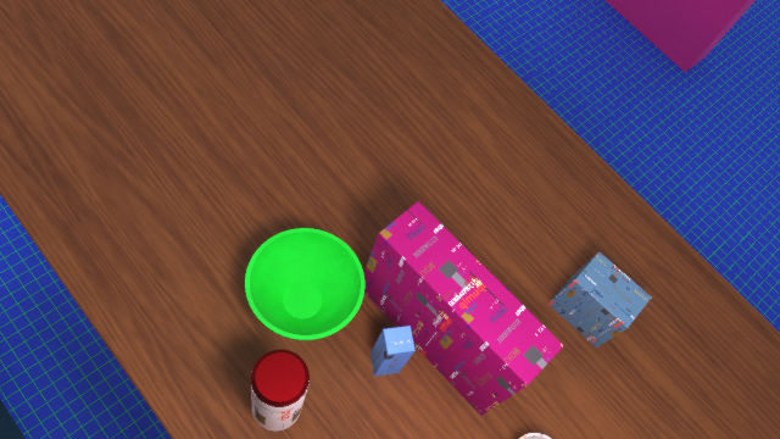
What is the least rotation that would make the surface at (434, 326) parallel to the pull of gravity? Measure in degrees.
0 degrees
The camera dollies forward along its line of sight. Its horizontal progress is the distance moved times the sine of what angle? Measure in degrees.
29 degrees
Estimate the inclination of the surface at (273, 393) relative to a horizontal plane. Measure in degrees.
1 degree
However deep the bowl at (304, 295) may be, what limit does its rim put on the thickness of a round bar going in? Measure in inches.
4.7 in
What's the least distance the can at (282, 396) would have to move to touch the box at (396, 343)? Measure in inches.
3.4 in
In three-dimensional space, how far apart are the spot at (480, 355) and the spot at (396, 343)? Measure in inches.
3.4 in
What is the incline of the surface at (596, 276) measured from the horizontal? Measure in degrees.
0 degrees
